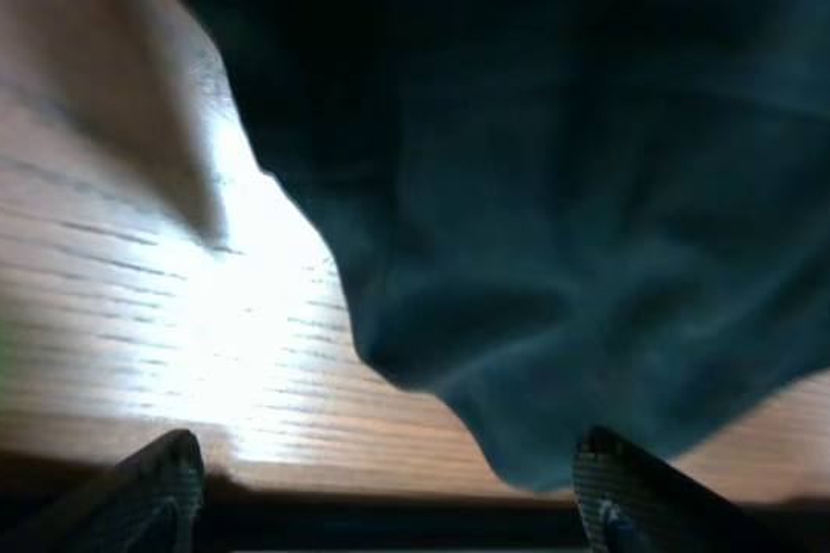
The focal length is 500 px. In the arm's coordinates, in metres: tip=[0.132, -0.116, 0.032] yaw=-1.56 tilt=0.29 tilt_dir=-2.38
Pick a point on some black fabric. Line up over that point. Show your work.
Black fabric: pixel (575, 169)
Spot straight below the gripper: (351, 302)
Offset right in the picture ≈ 0.054 m
Offset up in the picture ≈ 0.033 m
Picture right, in the arm's axes = (cos(yaw), sin(yaw)) = (cos(-1.56), sin(-1.56)) = (0.011, -1.000)
Picture up, in the arm's axes = (-sin(yaw), cos(yaw)) = (1.000, 0.011)
Move = offset right × picture right + offset up × picture up = 0.054 × (0.011, -1.000) + 0.033 × (1.000, 0.011) = (0.034, -0.054) m
Goal = tip + move = (0.132, -0.116) + (0.034, -0.054) = (0.166, -0.170) m
Distance to move = √(0.034² + (-0.054)²) = 0.064 m
Lined up before moving (within 0.02 m)? 0.064 ≥ 0.02, so no
